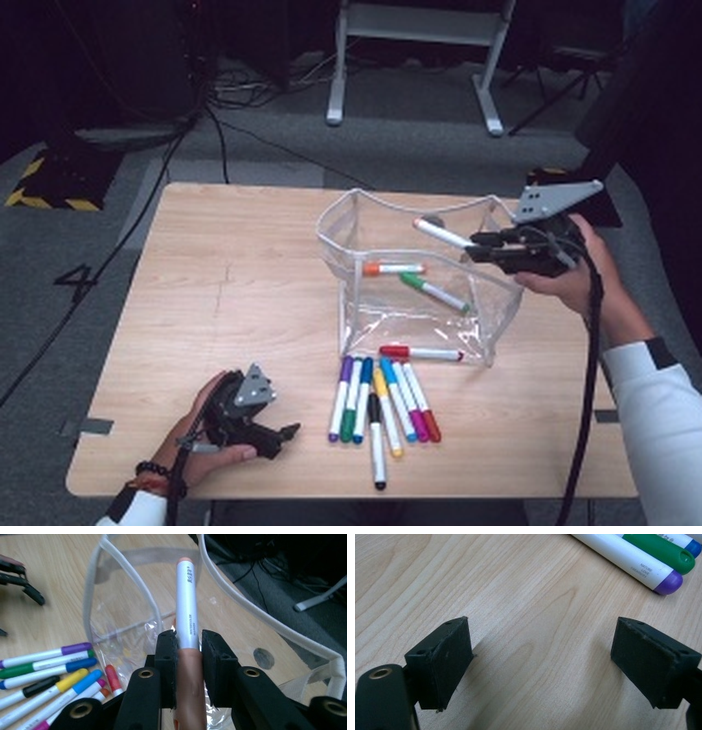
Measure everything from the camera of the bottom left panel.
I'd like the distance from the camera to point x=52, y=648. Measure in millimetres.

~312 millimetres

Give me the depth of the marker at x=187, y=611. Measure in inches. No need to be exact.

~5 inches

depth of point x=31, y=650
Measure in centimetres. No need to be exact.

~30 centimetres

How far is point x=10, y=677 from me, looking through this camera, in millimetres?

~269 millimetres

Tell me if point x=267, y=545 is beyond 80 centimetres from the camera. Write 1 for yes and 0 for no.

1

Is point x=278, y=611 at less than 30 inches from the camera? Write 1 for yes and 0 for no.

0

